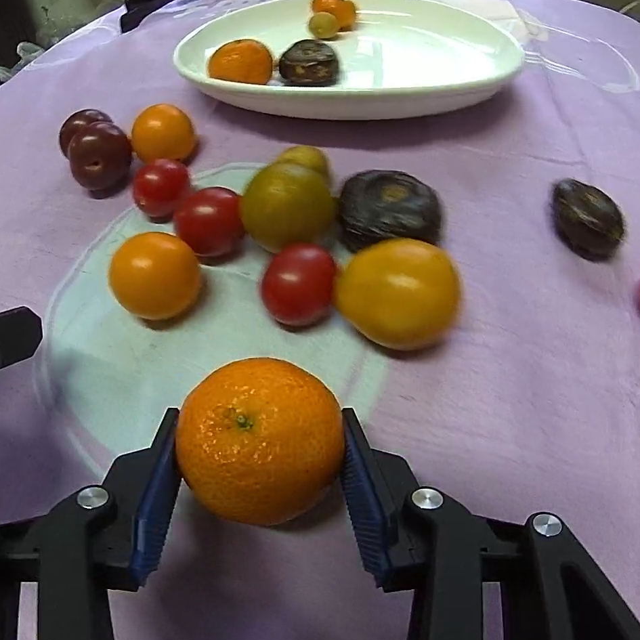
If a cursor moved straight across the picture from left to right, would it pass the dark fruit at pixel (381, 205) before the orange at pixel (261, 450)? no
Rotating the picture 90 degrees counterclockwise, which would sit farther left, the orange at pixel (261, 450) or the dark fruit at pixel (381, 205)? the dark fruit
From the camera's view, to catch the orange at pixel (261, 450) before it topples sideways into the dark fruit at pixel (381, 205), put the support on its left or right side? right
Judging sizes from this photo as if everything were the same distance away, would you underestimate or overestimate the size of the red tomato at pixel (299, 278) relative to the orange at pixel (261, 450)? underestimate
